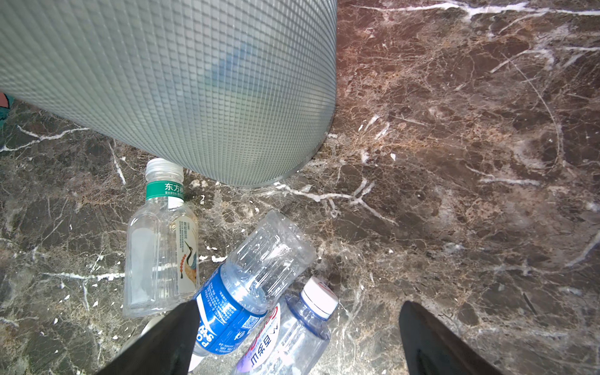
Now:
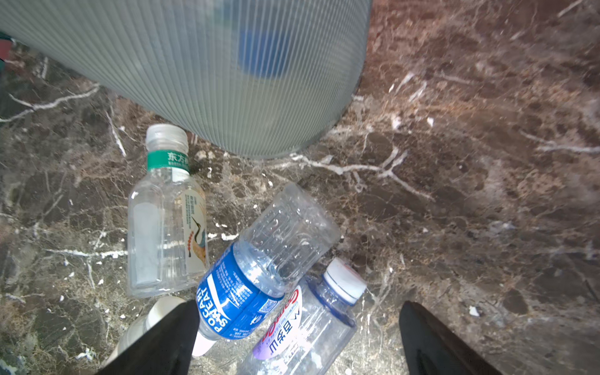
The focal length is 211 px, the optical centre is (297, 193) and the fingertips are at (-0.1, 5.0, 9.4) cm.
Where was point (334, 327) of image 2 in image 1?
[309, 341]
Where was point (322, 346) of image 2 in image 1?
[301, 360]
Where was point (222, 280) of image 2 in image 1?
[209, 299]
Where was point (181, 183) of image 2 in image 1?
[175, 210]
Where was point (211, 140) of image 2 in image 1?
[203, 173]
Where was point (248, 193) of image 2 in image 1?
[237, 219]
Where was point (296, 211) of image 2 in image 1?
[275, 236]
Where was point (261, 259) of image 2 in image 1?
[244, 279]
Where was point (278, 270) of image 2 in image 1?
[260, 289]
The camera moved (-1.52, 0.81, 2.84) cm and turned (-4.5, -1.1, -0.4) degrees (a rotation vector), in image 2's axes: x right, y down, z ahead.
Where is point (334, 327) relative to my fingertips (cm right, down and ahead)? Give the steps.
Same point in image 1: (309, 341)
Lens distortion: small
Without the rotation = (309, 341) rotated by (4.5, 1.1, 0.4) degrees = (311, 318)
Disparity in x = 311 - 334 = -23 px
Pixels from centre = 311 - 297 = 14 px
Depth = (focal length · move right - pixels from centre · move ahead) / disparity = (211 · (-1.52) - 14 · 2.84) / (-23) = (-320.72 - 39.76) / (-23) = -360.48 / (-23) = 15.7 cm
Right of the camera ≈ 2.7 cm
Down from the camera ≈ 9.3 cm
Offset = (right, down, depth) - fingertips = (2.7, 9.3, 15.7) - (-0.1, 5.0, 9.4) = (2.8, 4.3, 6.3) cm
Would the fingertips close on that exact spot? no
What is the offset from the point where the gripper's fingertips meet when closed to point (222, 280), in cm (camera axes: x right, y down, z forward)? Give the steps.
Same point in image 1: (209, 299)
Lens distortion: small
Without the rotation = (209, 299) rotated by (4.5, 1.1, 0.4) degrees = (216, 278)
Disparity in x = 216 - 222 = -6 px, too small to triangulate
Depth ≈ 16.3 cm
Right of the camera ≈ -5.8 cm
Down from the camera ≈ 6.3 cm
Offset = (right, down, depth) - fingertips = (-5.8, 6.3, 16.3) - (-0.1, 5.0, 9.4) = (-5.7, 1.3, 6.9) cm
Would the fingertips close on that exact spot? no
